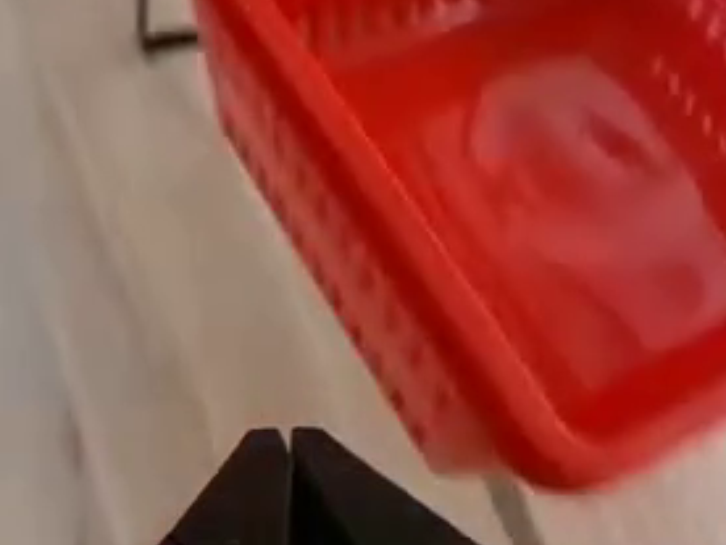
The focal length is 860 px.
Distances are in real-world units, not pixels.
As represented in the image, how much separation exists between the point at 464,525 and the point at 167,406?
11.4cm

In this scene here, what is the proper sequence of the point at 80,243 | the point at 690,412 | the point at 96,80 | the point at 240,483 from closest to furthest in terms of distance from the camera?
1. the point at 240,483
2. the point at 690,412
3. the point at 80,243
4. the point at 96,80

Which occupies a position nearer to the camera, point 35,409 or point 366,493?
point 366,493

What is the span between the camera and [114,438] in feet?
0.95

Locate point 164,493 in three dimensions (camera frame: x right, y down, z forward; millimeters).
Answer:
(-69, 76, 284)

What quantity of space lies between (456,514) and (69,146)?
0.683 feet

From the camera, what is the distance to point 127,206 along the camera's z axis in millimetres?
333

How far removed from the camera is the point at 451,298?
0.17 metres

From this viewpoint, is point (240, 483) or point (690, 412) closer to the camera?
point (240, 483)

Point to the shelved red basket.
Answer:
(619, 135)

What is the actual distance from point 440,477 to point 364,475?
0.23m

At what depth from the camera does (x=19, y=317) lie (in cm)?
30.0

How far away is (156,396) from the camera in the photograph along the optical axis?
30.0 cm

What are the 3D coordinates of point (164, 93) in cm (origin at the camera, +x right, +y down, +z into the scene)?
(-8.6, -7.7, 36.3)

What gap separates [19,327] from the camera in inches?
11.74

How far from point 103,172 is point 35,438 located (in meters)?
0.11

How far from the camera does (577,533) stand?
31.8cm

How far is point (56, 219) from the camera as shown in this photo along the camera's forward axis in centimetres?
32.2
